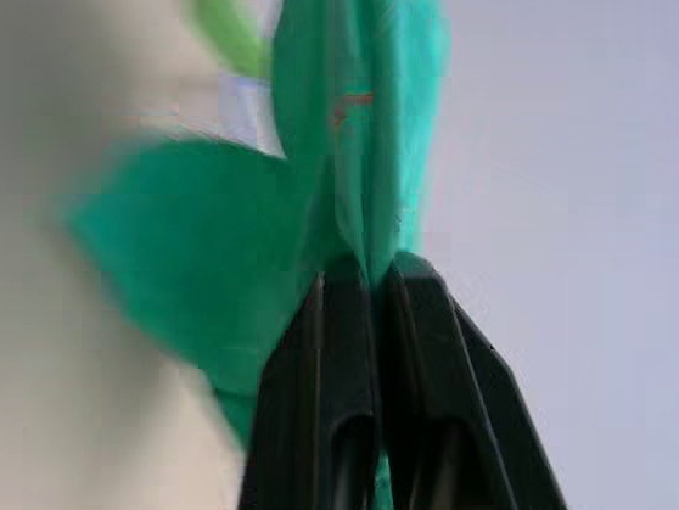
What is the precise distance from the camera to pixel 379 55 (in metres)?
0.086

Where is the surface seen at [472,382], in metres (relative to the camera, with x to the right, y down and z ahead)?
(0.017, 0.016, 0.061)

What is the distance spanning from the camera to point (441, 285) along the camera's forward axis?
0.239 ft

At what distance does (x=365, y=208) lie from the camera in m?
0.083

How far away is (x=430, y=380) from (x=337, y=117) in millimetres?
50

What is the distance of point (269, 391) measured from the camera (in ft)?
0.204

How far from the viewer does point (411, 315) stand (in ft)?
0.225

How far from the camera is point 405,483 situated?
6.5cm

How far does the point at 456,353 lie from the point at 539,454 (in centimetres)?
1.5

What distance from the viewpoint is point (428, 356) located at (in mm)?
64

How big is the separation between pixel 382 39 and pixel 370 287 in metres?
0.046

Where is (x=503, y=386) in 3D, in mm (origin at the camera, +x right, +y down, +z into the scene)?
(21, 17, 63)

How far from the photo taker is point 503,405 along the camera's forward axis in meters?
0.061

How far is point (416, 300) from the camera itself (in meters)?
0.071

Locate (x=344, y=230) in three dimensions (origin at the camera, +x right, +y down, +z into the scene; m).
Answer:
(0.001, -0.004, 0.086)
